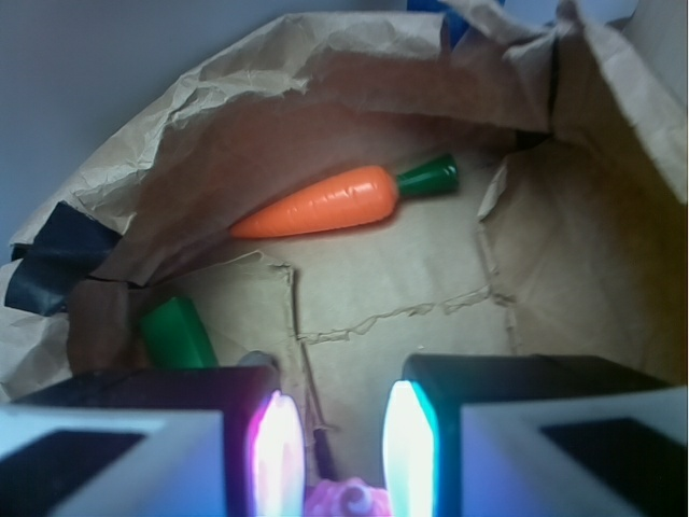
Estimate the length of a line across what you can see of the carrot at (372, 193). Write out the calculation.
True span ~ 12.3 cm
Opposite edges: (242, 220), (458, 177)
Span in pixels = sqrt((458 - 242)**2 + (220 - 177)**2) = 220 px
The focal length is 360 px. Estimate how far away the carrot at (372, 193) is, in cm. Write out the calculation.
Depth = focal length * true span / span in pixels = 360 * 12.3 / 220 = 20.1 cm
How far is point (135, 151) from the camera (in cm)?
12.4
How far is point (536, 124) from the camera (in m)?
0.15
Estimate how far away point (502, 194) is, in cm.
18.4
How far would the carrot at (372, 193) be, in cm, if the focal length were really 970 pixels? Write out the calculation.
Depth = focal length * true span / span in pixels = 970 * 12.3 / 220 = 54.2 cm
